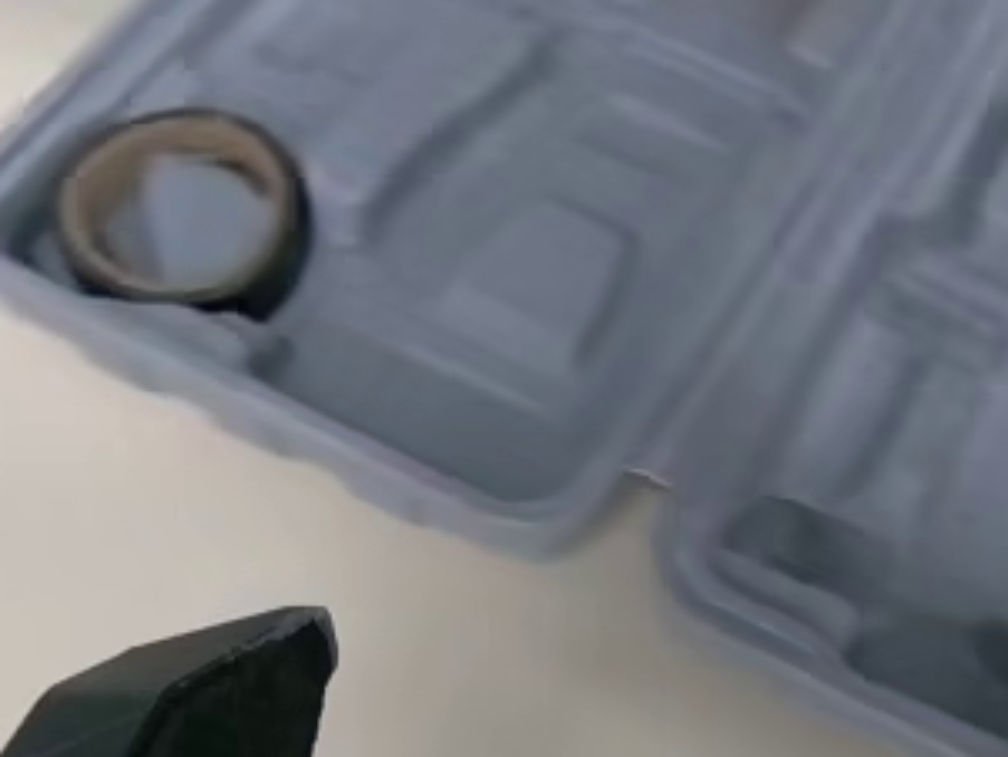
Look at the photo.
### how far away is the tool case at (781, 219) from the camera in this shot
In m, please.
I'd say 0.231 m.

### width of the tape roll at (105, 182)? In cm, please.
I'd put it at 4.3 cm.

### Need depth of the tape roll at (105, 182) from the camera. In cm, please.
I'd say 22.5 cm.

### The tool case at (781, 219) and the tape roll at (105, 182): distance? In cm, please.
I'd say 11.7 cm.

